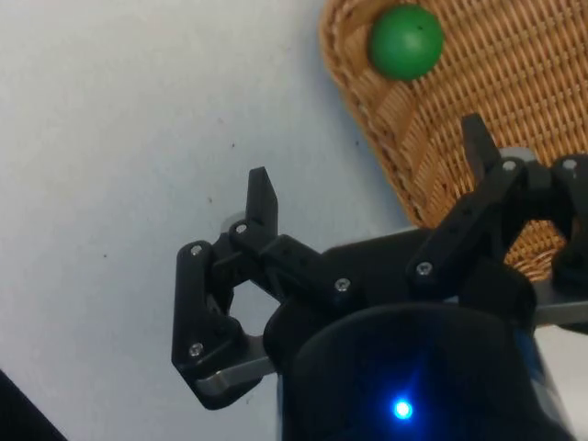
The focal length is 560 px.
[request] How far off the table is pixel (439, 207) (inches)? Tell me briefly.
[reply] Pixel (439, 207) is 1.3 in above the table.
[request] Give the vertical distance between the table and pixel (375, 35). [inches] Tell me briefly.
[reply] Measured up from the table, pixel (375, 35) is at 1.0 in.
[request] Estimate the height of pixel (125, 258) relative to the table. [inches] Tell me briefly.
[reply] Relative to the table, the height of pixel (125, 258) is 0.0 in.
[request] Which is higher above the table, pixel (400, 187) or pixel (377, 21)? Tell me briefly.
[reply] Of pixel (400, 187) and pixel (377, 21), pixel (400, 187) is higher.
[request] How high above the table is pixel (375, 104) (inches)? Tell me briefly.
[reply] Relative to the table, the height of pixel (375, 104) is 1.6 in.
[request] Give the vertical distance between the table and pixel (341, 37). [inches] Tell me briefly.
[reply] Pixel (341, 37) is 2.2 in above the table.
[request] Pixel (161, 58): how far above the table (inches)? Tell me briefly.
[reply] Measured up from the table, pixel (161, 58) is at 0.0 in.
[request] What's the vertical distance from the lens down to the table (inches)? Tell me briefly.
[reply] The lens's height over the table is 14.8 in.
